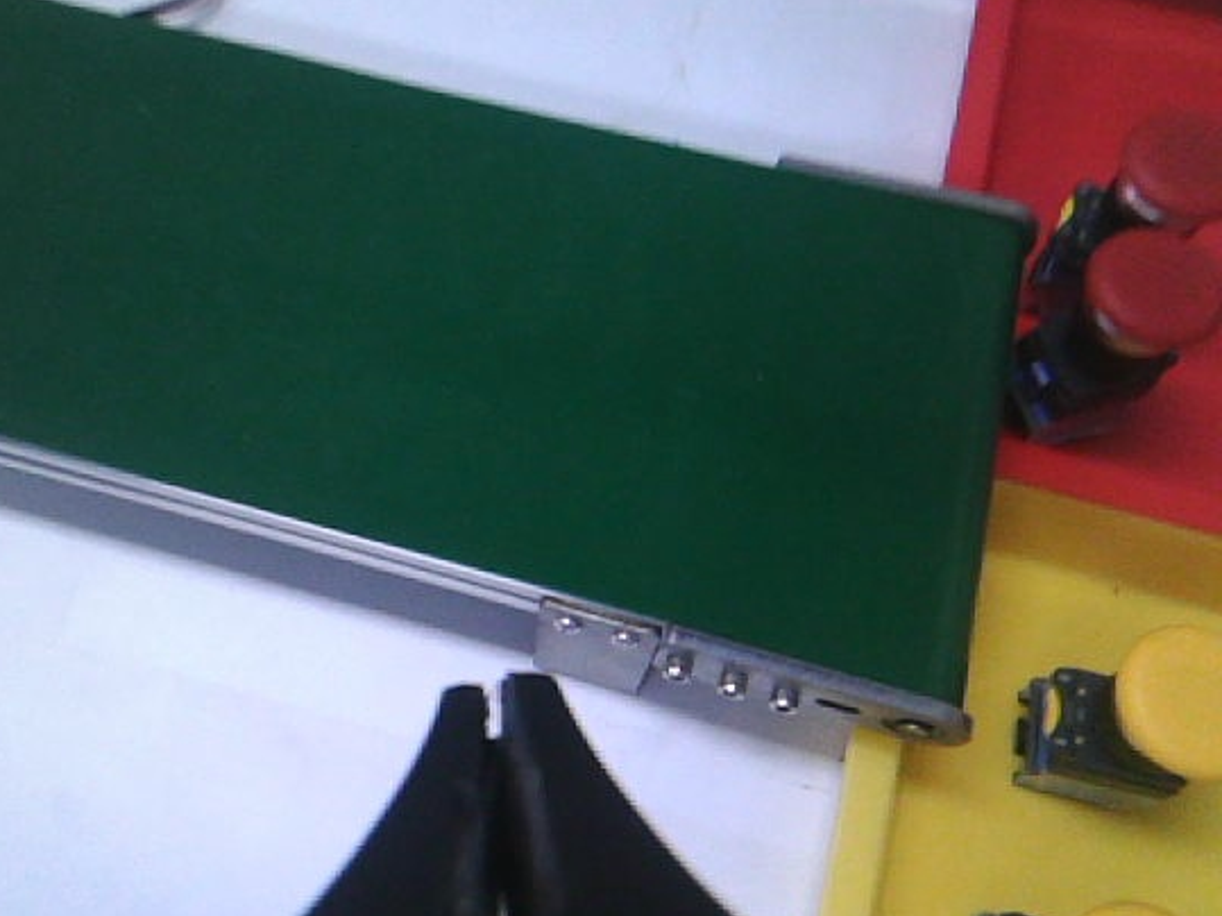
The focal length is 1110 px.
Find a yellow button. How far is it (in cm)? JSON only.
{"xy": [1168, 681], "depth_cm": 27.5}
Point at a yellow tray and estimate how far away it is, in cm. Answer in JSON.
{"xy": [942, 842], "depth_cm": 33.3}
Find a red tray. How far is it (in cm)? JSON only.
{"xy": [1093, 37], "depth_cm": 44.7}
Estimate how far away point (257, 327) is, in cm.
32.7
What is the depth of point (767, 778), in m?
0.343
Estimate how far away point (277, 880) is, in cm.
33.3
